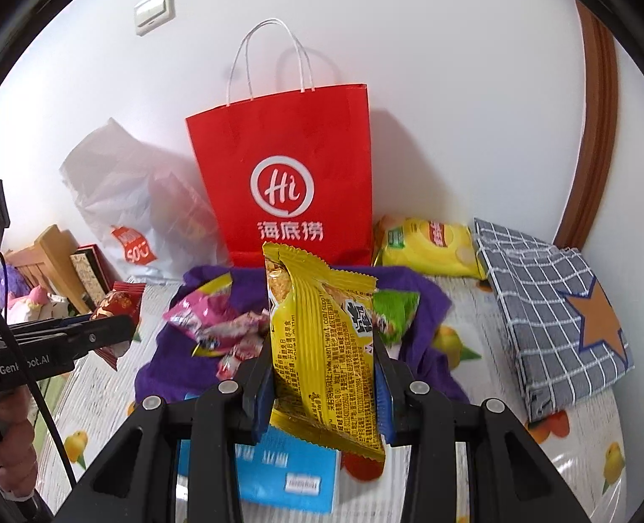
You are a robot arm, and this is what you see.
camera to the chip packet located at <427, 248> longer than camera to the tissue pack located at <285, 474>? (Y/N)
Y

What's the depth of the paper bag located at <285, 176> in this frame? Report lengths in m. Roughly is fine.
Looks like 0.31 m.

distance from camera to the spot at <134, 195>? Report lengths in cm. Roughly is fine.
Its depth is about 30 cm.

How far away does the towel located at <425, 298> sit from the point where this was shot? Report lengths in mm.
318 mm or so.

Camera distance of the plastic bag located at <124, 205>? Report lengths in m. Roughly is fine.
0.30 m from the camera.

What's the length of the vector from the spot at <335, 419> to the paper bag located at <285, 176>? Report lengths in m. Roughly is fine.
0.28 m or so.

